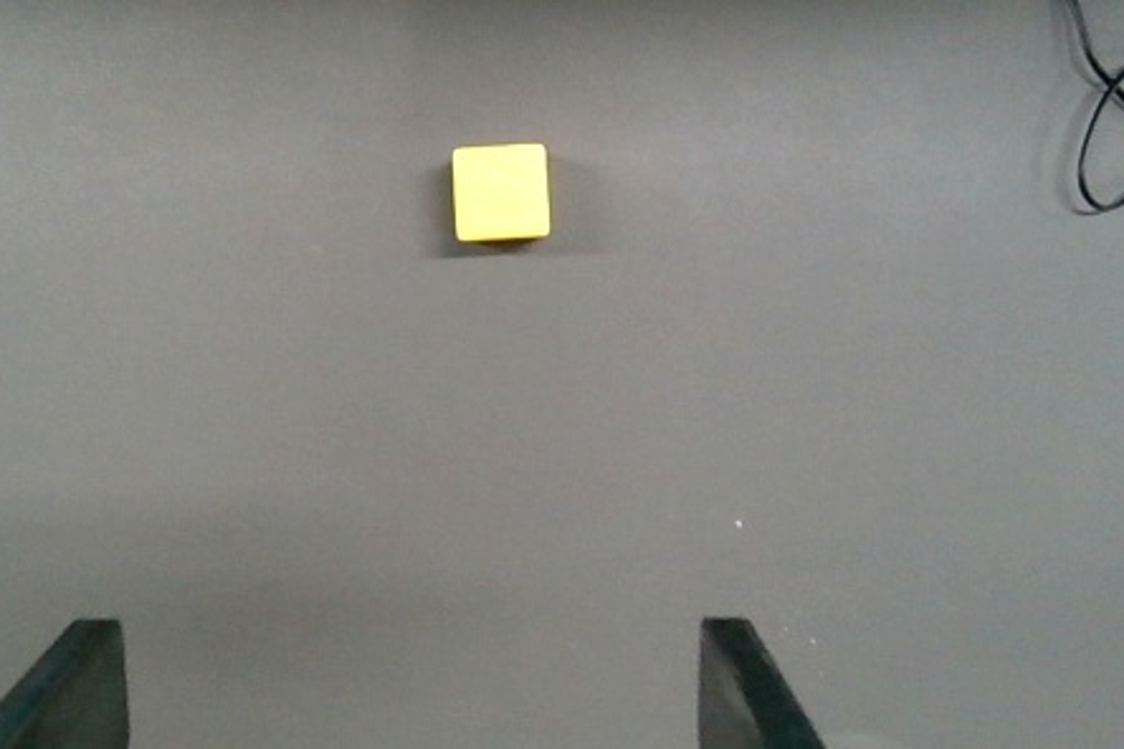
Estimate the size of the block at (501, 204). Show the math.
True size ≈ 5.2 cm
Edges: (501, 145), (501, 241)
Size in the image = 241 - 145 = 96 px
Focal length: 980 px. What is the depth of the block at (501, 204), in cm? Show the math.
Distance = focal length * true size / size in the image = 980 * 5.2 / 96 = 53.1 cm
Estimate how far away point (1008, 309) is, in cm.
57.5
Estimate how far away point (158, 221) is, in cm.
59.0
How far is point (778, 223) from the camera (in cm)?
57.7
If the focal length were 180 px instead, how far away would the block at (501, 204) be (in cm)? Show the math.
Distance = focal length * true size / size in the image = 180 * 5.2 / 96 = 9.8 cm
